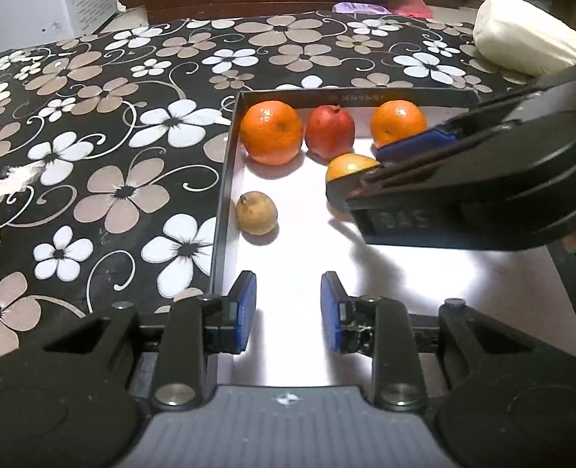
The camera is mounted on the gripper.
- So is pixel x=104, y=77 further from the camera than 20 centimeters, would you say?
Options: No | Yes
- Yes
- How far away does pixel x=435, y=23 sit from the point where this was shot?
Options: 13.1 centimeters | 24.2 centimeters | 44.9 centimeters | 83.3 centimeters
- 44.9 centimeters
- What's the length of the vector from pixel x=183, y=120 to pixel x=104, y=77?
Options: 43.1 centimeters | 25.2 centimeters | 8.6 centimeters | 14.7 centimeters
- 14.7 centimeters
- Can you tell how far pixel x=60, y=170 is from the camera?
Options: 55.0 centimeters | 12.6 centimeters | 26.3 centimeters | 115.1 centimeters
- 26.3 centimeters
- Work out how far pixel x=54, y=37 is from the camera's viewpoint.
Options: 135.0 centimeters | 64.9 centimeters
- 135.0 centimeters
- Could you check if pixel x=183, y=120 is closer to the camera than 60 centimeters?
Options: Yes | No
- Yes
